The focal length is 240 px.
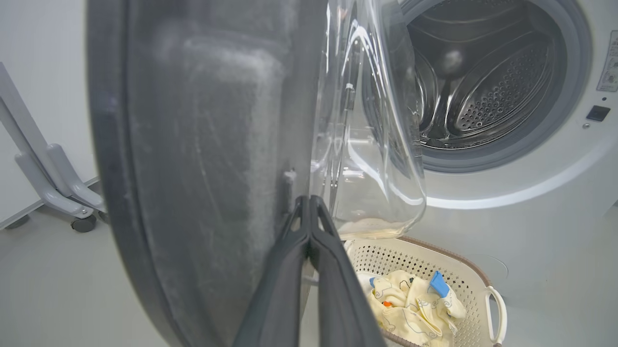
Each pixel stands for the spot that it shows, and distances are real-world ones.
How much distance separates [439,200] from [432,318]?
0.757 ft

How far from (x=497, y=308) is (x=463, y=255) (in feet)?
0.462

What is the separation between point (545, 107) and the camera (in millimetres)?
359

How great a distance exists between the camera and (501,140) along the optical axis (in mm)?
420

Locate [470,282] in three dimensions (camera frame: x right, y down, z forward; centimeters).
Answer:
(33.8, 24.0, 48.3)

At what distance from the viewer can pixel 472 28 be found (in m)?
0.567

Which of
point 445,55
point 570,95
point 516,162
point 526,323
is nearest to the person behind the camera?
point 570,95

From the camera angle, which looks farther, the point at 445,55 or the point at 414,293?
the point at 445,55

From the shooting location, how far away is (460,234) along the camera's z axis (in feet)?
1.689

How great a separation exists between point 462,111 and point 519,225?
38.4cm

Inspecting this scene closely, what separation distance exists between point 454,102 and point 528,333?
1.989 ft

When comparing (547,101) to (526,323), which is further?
(526,323)

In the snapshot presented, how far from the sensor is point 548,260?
1.490 feet

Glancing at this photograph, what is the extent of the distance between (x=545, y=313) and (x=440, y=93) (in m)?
0.627

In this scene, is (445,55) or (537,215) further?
(445,55)

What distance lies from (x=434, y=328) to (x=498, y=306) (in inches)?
4.69

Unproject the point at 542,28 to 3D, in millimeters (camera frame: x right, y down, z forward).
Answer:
(341, -204, 324)

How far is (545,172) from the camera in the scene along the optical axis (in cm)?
39.7

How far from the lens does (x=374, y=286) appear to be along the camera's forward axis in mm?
505

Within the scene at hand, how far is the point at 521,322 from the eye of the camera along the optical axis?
20.45 inches

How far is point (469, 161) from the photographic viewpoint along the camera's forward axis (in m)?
0.450

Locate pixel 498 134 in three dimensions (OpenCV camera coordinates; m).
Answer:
(0.345, -0.060, 0.422)

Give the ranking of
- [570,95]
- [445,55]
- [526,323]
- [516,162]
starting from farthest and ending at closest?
[445,55] > [526,323] > [516,162] > [570,95]
